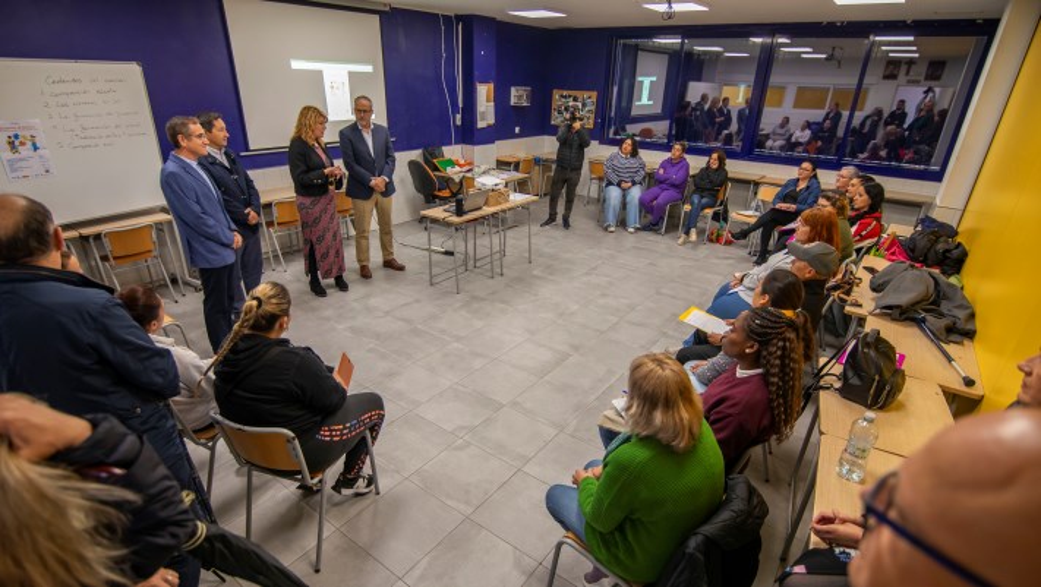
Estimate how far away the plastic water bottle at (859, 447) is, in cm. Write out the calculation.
Edges: (871, 410), (847, 481)
Physical span ≈ 28.8 cm
Span in the image = √((871 − 847)² + (481 − 410)²) = 75 px
Focal length ≈ 500 px
Distance = focal length × physical span ÷ span in the image = 500 × 28.8 ÷ 75 = 192.0 cm
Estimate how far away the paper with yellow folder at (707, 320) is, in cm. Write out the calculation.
Edges: (683, 312), (726, 331)
Physical span ≈ 30.4 cm
Span in the image = √((726 − 683)² + (331 − 312)²) = 47 px
Distance = focal length × physical span ÷ span in the image = 500 × 30.4 ÷ 47 = 323.4 cm
